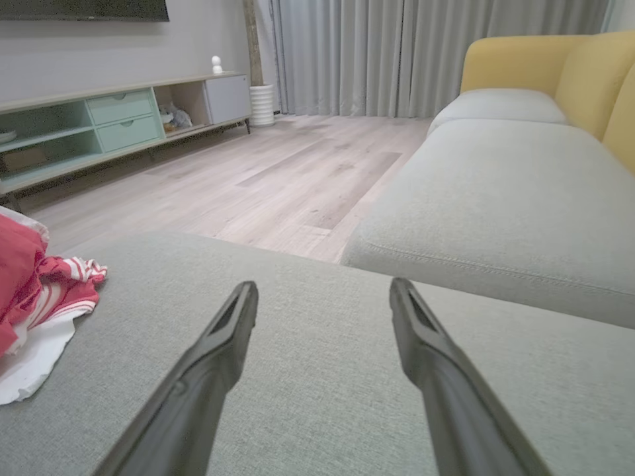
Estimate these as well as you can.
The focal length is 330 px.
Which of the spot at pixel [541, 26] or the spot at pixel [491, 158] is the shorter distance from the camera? spot at pixel [491, 158]
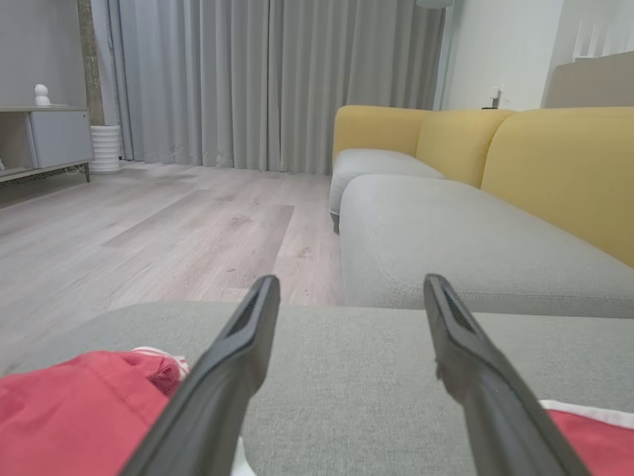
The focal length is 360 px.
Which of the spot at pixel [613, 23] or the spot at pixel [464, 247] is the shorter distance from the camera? spot at pixel [464, 247]
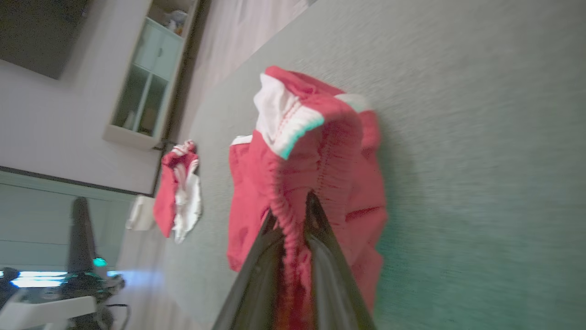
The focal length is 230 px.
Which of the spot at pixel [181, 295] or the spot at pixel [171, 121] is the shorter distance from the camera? spot at pixel [181, 295]
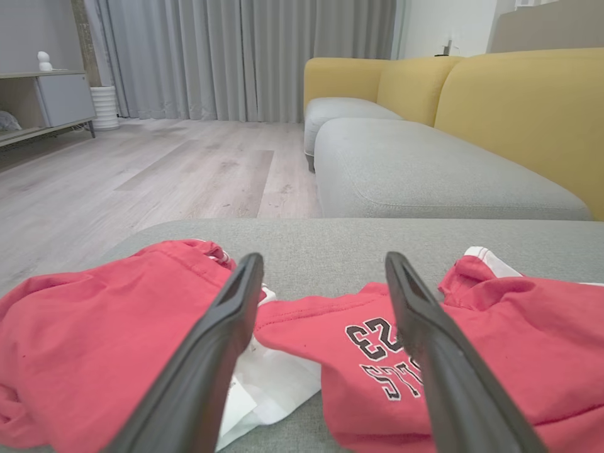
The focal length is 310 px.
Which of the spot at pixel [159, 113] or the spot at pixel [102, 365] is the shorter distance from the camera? spot at pixel [102, 365]
